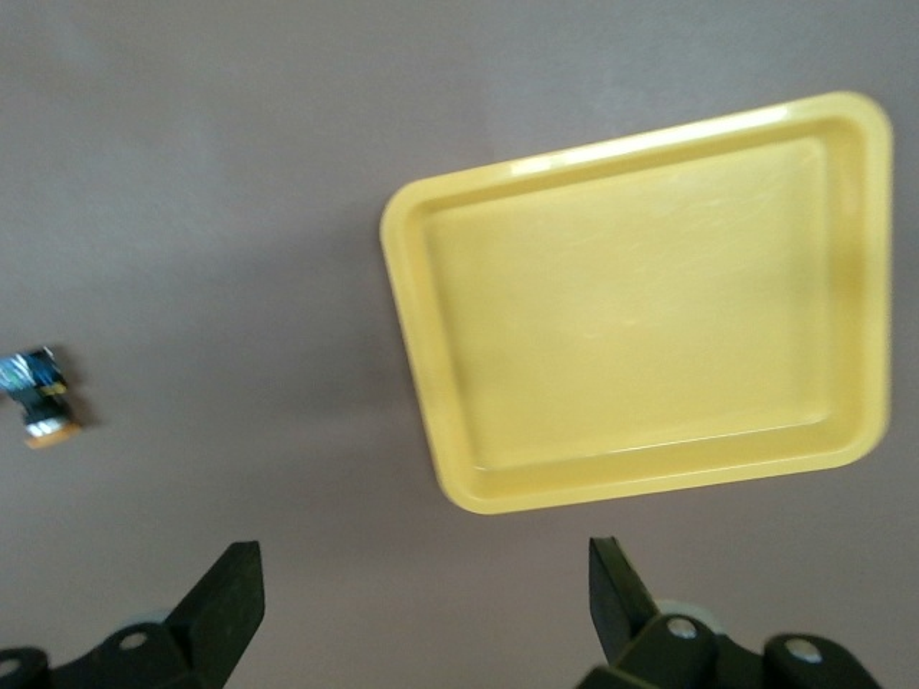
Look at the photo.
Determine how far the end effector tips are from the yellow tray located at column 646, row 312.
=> 12.0 inches
